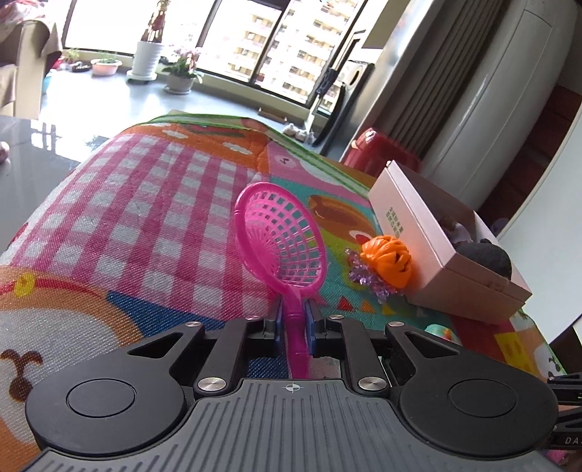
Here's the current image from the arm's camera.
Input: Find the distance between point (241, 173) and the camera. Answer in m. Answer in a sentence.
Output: The range from the camera to point (241, 173) is 0.285 m.
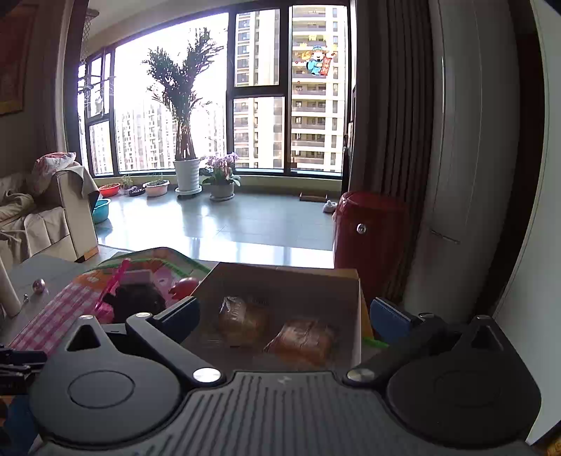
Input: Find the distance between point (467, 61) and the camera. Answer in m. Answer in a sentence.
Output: The range from the camera to point (467, 61) is 0.529 m.
